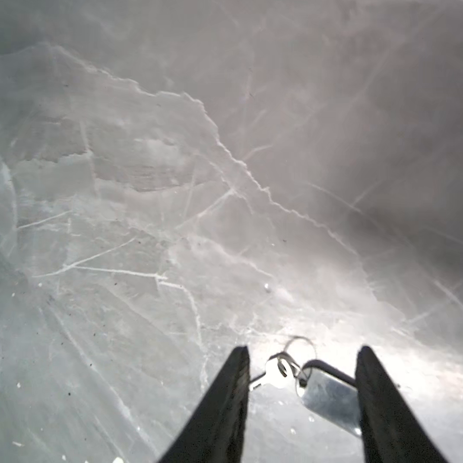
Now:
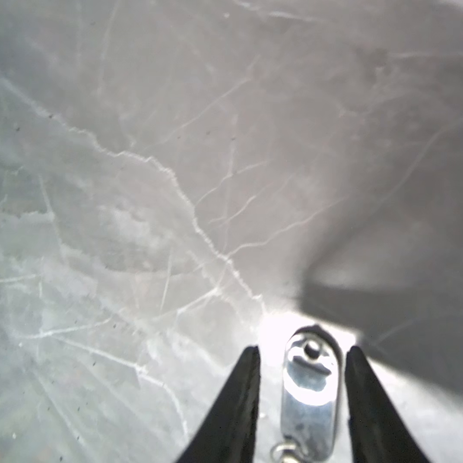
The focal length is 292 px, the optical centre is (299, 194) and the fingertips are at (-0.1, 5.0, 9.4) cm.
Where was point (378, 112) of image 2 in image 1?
[351, 40]
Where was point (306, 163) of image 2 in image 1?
[303, 81]
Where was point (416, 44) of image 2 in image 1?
out of view
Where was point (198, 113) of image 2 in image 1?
[224, 55]
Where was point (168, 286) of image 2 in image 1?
[191, 195]
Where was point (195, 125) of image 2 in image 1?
[221, 63]
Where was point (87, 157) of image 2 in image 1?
[129, 100]
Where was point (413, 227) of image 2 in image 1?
[375, 114]
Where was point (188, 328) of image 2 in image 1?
[206, 228]
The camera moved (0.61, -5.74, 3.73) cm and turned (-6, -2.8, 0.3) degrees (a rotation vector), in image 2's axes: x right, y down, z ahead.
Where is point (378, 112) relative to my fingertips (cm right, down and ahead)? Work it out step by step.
Match in image 1: (351, 40)
Lens distortion: small
Without the rotation = (351, 40) rotated by (6, 2.8, -0.3) degrees = (369, -4)
Disparity in y = -4 - 112 = -116 px
Pixels from centre = -4 - 194 = -198 px
Depth = (focal length · move down - pixels from centre · move ahead) / disparity = (292 · (-5.74) - (-198) · 3.73) / (-116) = (-1676.08 - (-738.54)) / (-116) = -937.54 / (-116) = 8.1 cm
Right of the camera ≈ 2.2 cm
Down from the camera ≈ -2.1 cm
Offset = (right, down, depth) - fingertips = (2.2, -2.1, 8.1) - (-0.1, 5.0, 9.4) = (2.3, -7.1, -1.3) cm
Between the fingers? no
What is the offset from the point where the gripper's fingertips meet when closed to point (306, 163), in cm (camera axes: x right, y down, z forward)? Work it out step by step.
Match in image 1: (303, 81)
Lens distortion: small
Without the rotation = (303, 81) rotated by (6, 2.8, -0.3) degrees = (317, 44)
Disparity in y = 44 - 163 = -119 px
Pixels from centre = 44 - 194 = -150 px
Depth = (focal length · move down - pixels from centre · move ahead) / disparity = (292 · (-5.74) - (-150) · 3.73) / (-119) = (-1676.08 - (-559.5)) / (-119) = -1116.58 / (-119) = 9.4 cm
Right of the camera = (x - centre x) · depth / focal length = (306 - 299) · 9.4 / 292 = 0.2 cm
Down from the camera = (y - centre y) · depth / focal length = (163 - 194) · 9.4 / 292 = -1.0 cm
Offset = (right, down, depth) - fingertips = (0.2, -1.0, 9.4) - (-0.1, 5.0, 9.4) = (0.3, -6.0, 0.0) cm
Between the fingers? no
